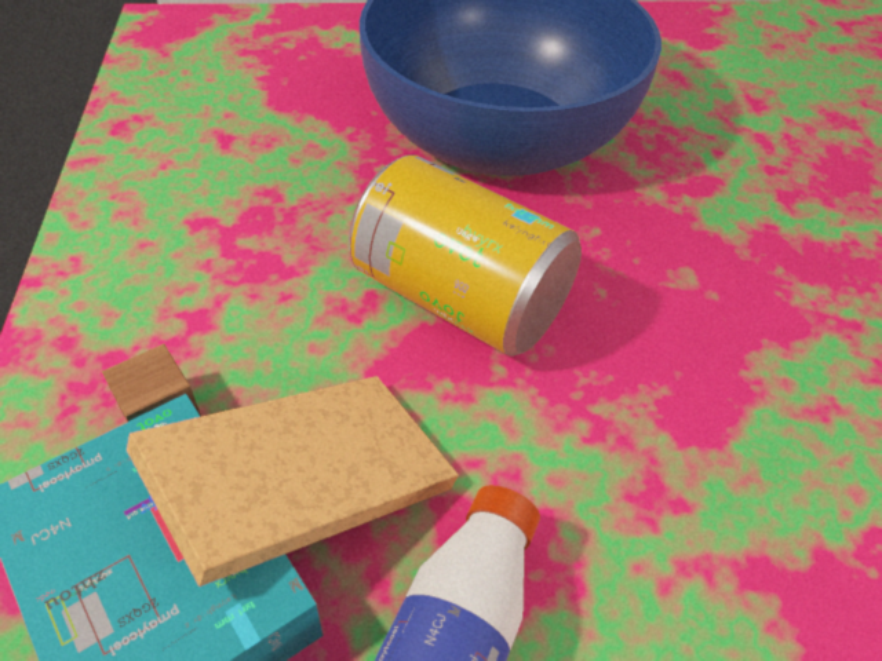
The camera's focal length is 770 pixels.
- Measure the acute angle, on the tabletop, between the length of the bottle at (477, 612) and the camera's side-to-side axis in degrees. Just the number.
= 66
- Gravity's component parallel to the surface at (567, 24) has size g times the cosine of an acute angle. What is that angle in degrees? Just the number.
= 21
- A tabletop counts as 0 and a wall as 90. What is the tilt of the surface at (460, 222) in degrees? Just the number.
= 21
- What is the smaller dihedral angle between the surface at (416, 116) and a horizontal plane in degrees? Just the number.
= 83
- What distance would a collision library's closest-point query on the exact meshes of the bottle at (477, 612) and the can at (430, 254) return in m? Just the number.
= 0.08
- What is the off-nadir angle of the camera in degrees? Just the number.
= 41
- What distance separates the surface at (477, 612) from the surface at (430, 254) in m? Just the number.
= 0.18
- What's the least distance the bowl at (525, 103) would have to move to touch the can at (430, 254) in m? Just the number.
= 0.03
